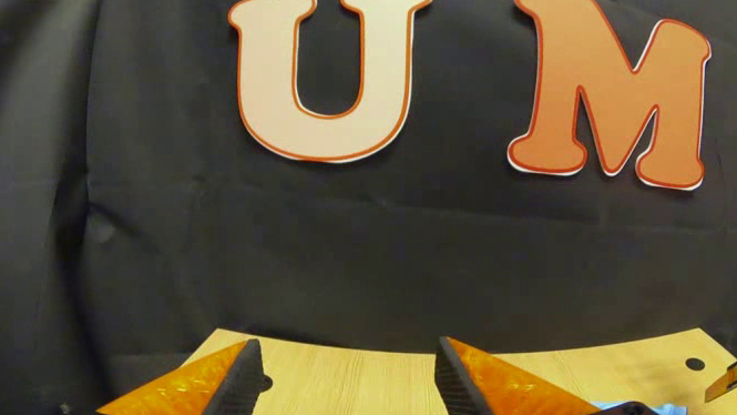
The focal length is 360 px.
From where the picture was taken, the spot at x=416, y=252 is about 21.1 in away.
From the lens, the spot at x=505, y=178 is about 18.4 in away.
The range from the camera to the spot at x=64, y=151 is 16.2 in.
